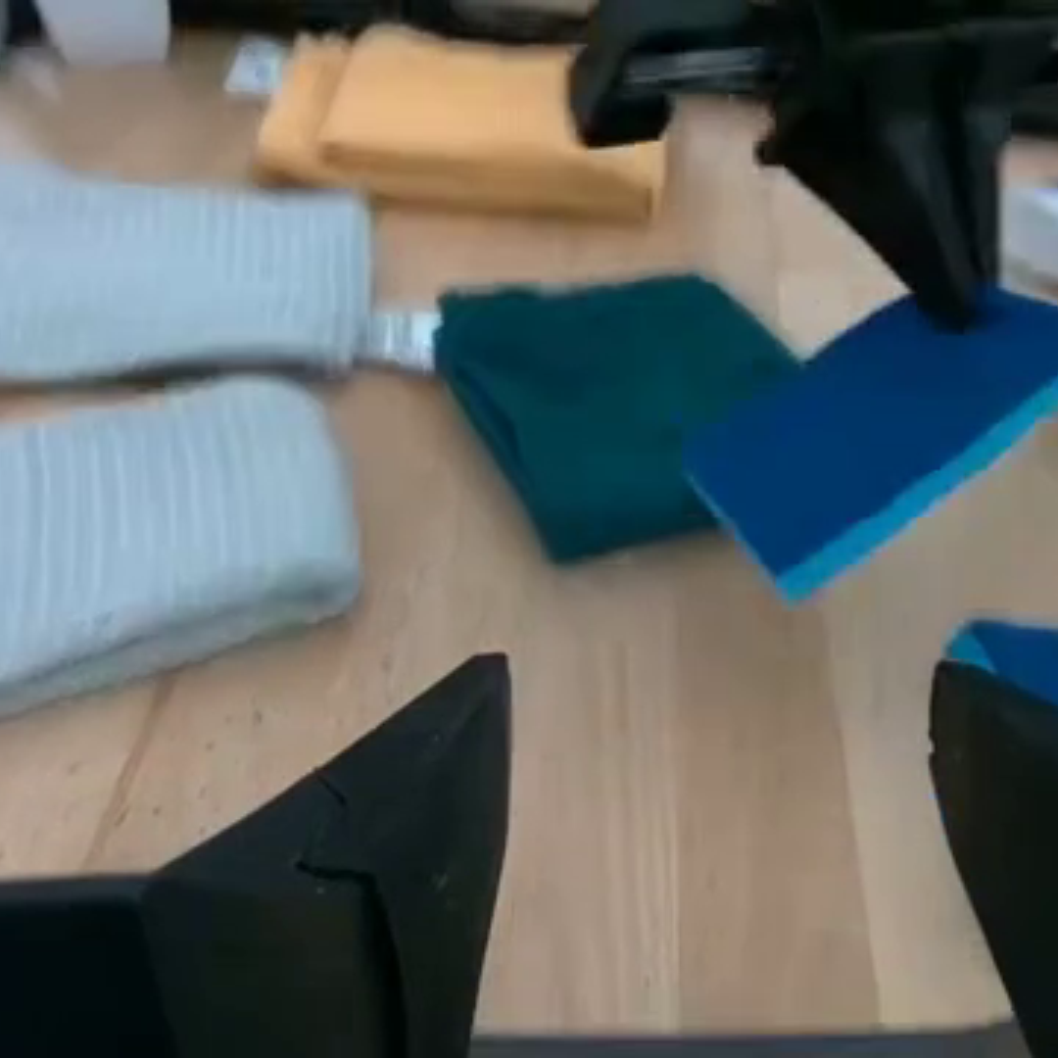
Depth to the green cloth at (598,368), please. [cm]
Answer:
34.4 centimetres
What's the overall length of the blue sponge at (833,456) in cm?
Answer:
10.6 centimetres
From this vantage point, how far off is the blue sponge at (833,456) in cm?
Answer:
25.9 centimetres
